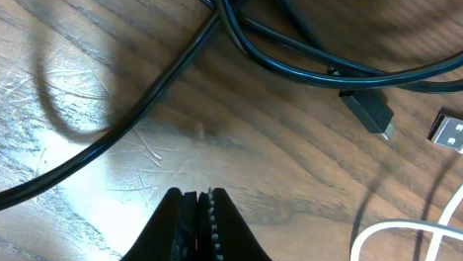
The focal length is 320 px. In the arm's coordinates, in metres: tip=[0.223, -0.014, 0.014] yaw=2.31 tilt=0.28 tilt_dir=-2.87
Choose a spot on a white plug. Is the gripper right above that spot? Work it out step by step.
White plug: at (457, 134)
Where the gripper would land: (184, 166)
Error right in the picture ~ 0.109 m
Error up in the picture ~ 0.010 m
Picture right, in the arm's axes = (cos(yaw), sin(yaw)) = (cos(2.31), sin(2.31)) = (-0.674, 0.739)
Picture up, in the arm's axes = (-sin(yaw), cos(yaw)) = (-0.739, -0.674)
Move = error right * picture right + error up * picture up = 0.109 * (-0.674, 0.739) + 0.010 * (-0.739, -0.674) = (-0.081, 0.074) m
New position = tip + move = (0.223, -0.014) + (-0.081, 0.074) = (0.142, 0.060) m
Distance to move = sqrt((-0.081)**2 + 0.074**2) = 0.110 m
Lined up (within 0.02 m)? 0.110 >= 0.02, so no
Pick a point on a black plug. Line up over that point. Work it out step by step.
Black plug: at (368, 113)
Where the gripper would land: (184, 166)
Error right in the picture ~ 0.067 m
Error up in the picture ~ 0.021 m
Picture right, in the arm's axes = (cos(yaw), sin(yaw)) = (cos(2.31), sin(2.31)) = (-0.674, 0.739)
Picture up, in the arm's axes = (-sin(yaw), cos(yaw)) = (-0.739, -0.674)
Move = error right * picture right + error up * picture up = 0.067 * (-0.674, 0.739) + 0.021 * (-0.739, -0.674) = (-0.061, 0.035) m
New position = tip + move = (0.223, -0.014) + (-0.061, 0.035) = (0.162, 0.021) m
Distance to move = sqrt((-0.061)**2 + 0.035**2) = 0.070 m
Lined up before moving (within 0.02 m)? 0.070 >= 0.02, so no
